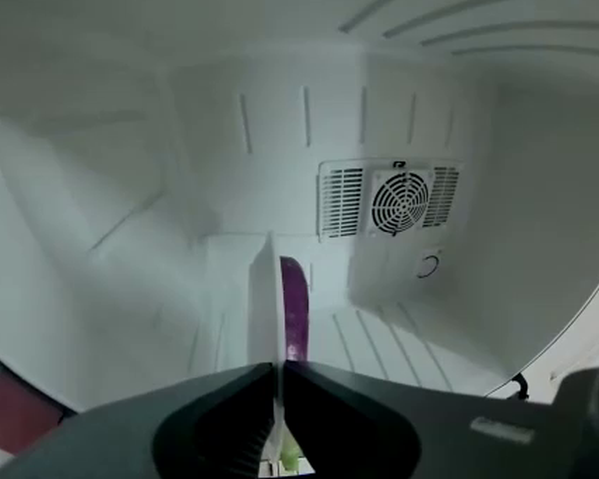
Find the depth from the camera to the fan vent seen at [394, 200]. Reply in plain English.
The fan vent seen at [394, 200] sits 260 millimeters from the camera.
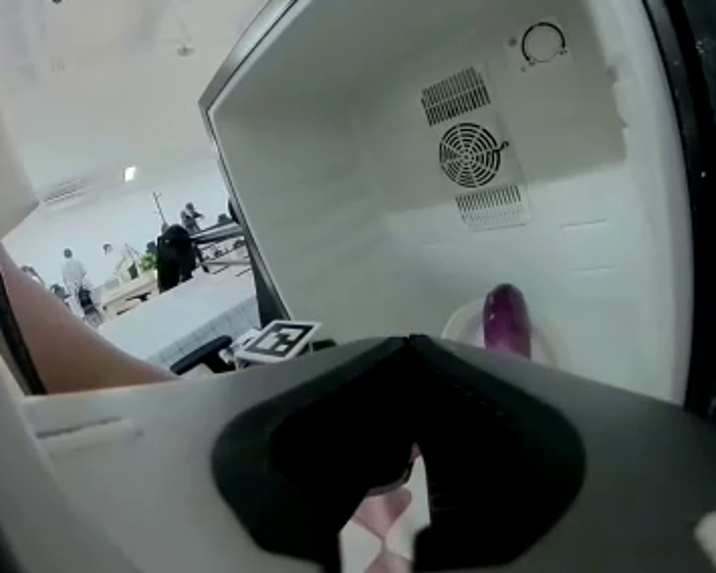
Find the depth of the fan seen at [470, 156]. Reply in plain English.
The fan seen at [470, 156] sits 320 millimeters from the camera.
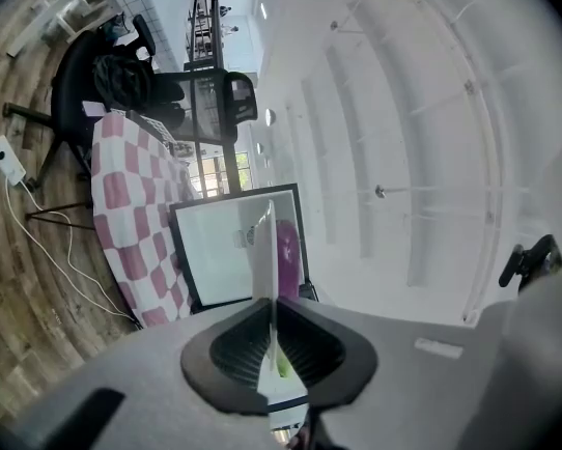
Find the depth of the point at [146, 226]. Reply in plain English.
The point at [146, 226] sits 360 millimeters from the camera.
